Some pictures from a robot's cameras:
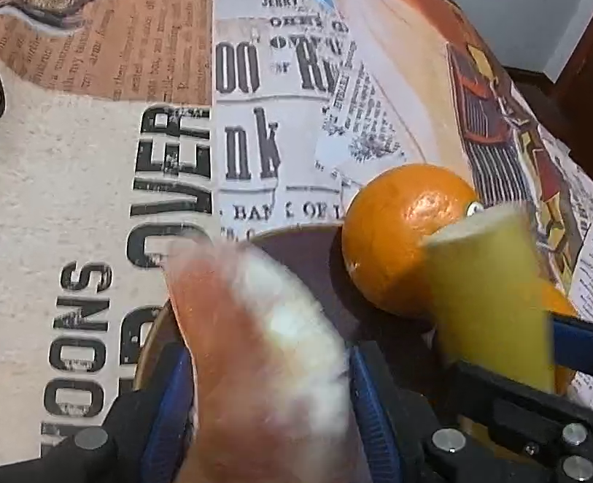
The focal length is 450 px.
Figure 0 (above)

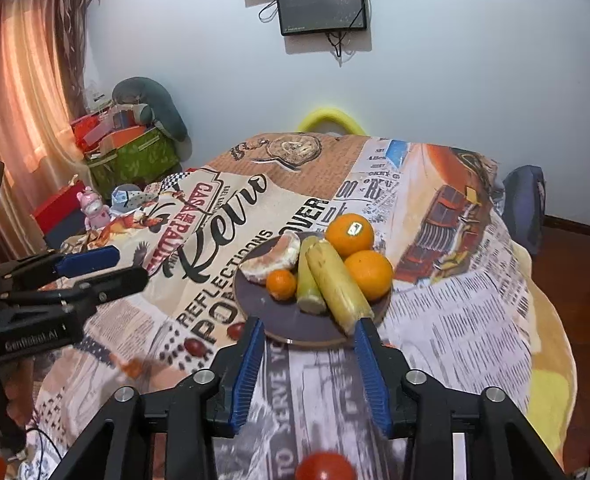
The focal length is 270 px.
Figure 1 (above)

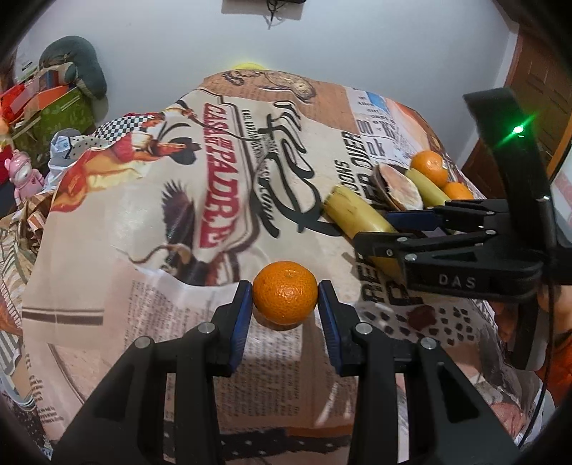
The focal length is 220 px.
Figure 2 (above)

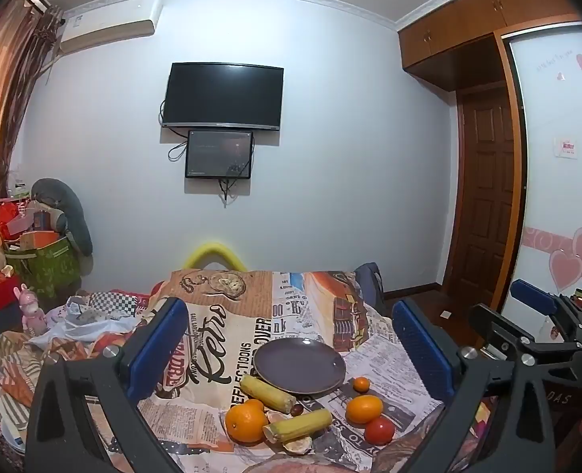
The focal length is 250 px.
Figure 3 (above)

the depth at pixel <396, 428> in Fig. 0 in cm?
8.3 centimeters
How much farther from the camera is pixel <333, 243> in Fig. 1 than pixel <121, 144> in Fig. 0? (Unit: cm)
11.9 centimeters
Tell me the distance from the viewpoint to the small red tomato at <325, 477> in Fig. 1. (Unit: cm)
14.5 centimeters
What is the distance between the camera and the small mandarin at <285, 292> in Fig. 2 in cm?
10.6 centimeters
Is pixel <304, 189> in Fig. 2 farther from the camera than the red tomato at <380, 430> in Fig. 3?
no
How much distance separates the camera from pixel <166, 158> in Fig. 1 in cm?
157.2 centimeters
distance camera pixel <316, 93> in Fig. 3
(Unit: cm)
148.2 centimeters
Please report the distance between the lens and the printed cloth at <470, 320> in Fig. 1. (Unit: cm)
26.6 centimeters
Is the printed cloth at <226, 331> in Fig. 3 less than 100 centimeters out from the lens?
yes
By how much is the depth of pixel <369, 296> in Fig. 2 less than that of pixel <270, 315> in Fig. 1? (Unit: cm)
13.9 centimeters
